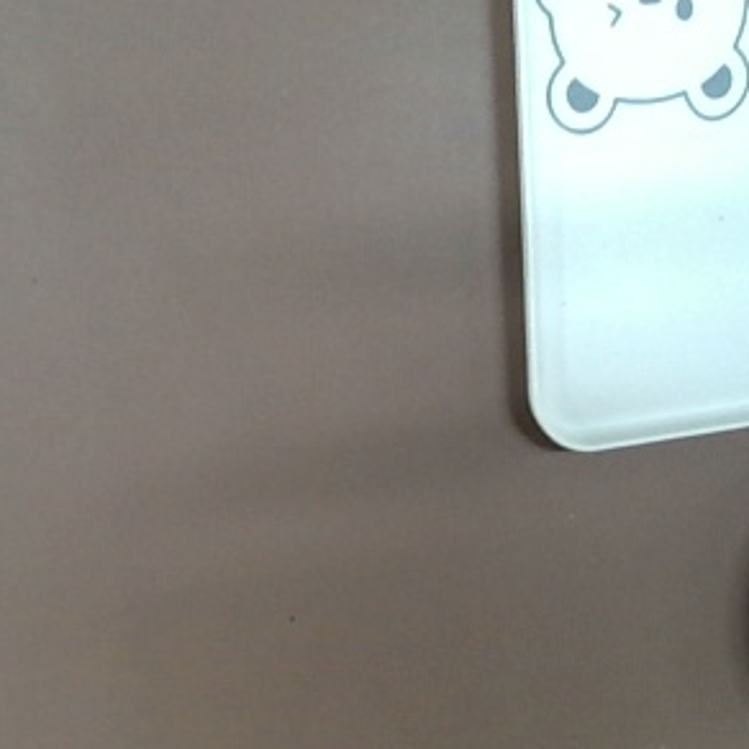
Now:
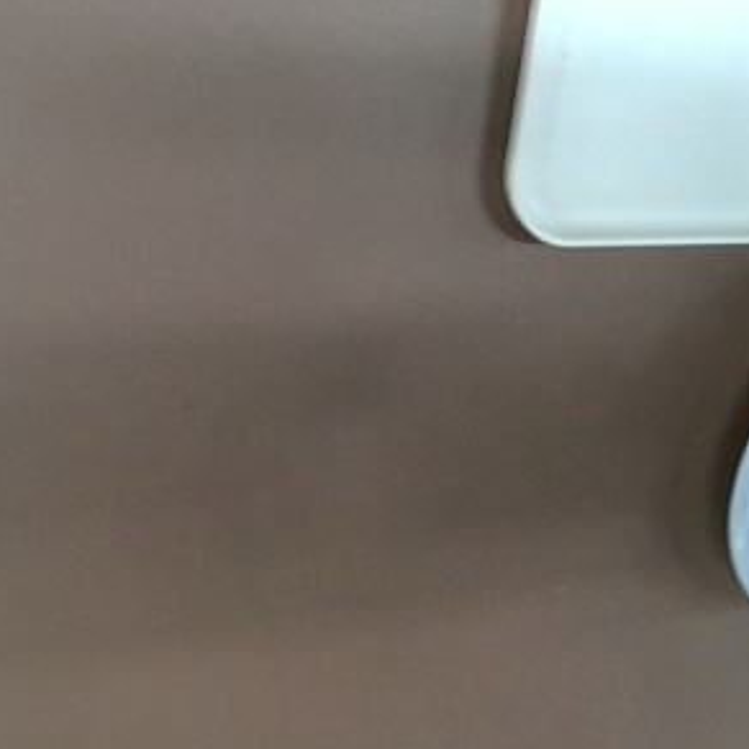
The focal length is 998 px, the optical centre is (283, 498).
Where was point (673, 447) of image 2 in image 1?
[743, 607]
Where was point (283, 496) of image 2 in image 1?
[381, 685]
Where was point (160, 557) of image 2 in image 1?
[281, 747]
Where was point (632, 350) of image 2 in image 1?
[681, 526]
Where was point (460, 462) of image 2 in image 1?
[537, 642]
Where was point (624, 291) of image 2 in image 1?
[661, 477]
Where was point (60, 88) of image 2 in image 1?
[161, 394]
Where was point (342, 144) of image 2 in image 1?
[386, 399]
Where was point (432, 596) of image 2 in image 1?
out of view
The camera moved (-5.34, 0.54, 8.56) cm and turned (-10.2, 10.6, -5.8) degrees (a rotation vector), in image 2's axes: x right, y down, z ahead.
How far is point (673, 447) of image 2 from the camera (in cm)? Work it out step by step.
In image 1: (743, 607)
Lens distortion: small
Without the rotation = (743, 607) rotated by (10.2, -10.6, 5.8) degrees = (529, 461)
Shift in x = 529 - 673 = -144 px
Pixels from centre = 529 - 283 = 246 px
Depth = (focal length * move right - pixels from centre * move ahead) / shift = (998 * (-5.34) - 246 * 8.56) / (-144) = (-5329.32 - 2105.76) / (-144) = -7435.08 / (-144) = 51.6 cm
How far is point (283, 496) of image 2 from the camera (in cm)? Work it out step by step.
In image 1: (381, 685)
Lens distortion: small
Without the rotation = (381, 685) rotated by (10.2, -10.6, 5.8) degrees = (185, 504)
Shift in x = 185 - 283 = -98 px
Pixels from centre = 185 - 283 = -98 px
Depth = (focal length * move right - pixels from centre * move ahead) / shift = (998 * (-5.34) - (-98) * 8.56) / (-98) = (-5329.32 - (-838.88)) / (-98) = -4490.44 / (-98) = 45.8 cm
